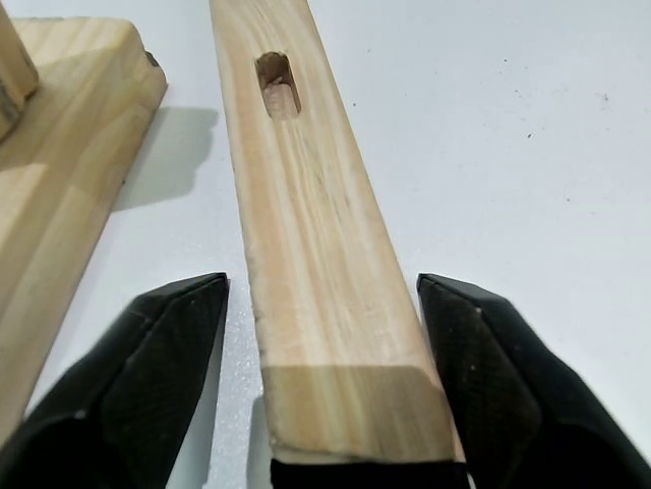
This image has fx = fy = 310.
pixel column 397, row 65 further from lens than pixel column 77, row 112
Yep
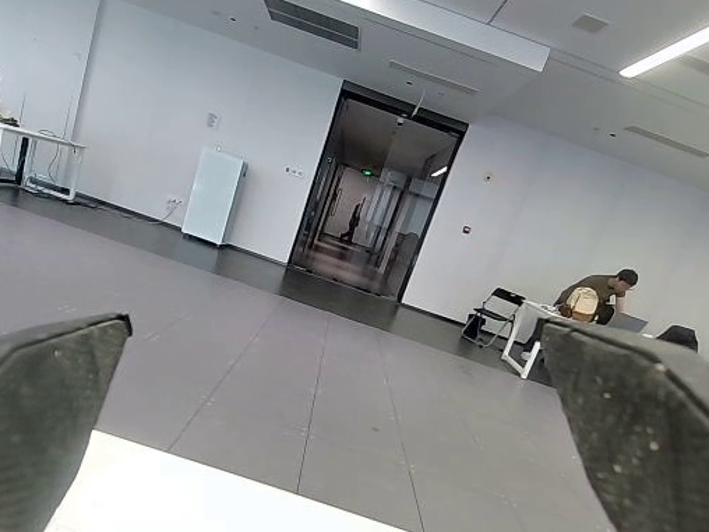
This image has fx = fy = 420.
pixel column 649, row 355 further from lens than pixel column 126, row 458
Nope
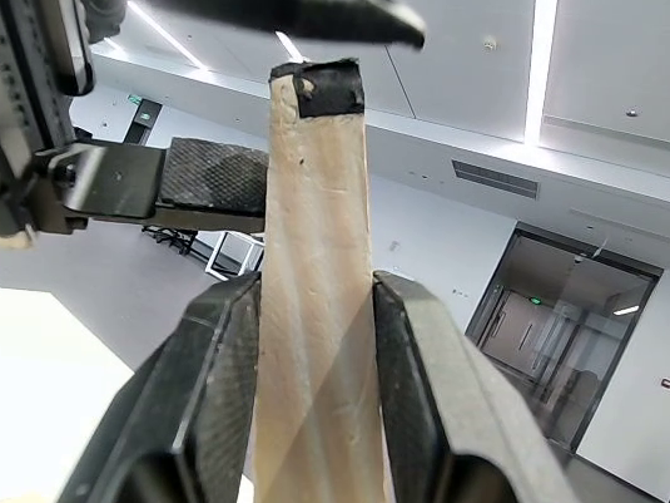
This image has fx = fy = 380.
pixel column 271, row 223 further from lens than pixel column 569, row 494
Yep
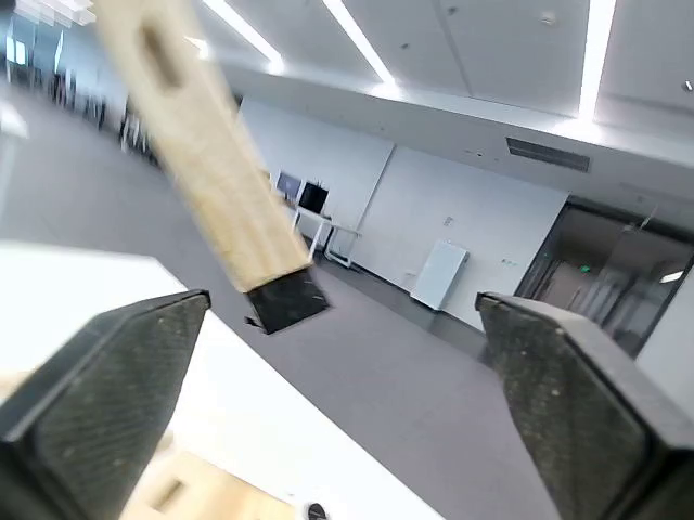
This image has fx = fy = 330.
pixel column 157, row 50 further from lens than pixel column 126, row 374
Yep
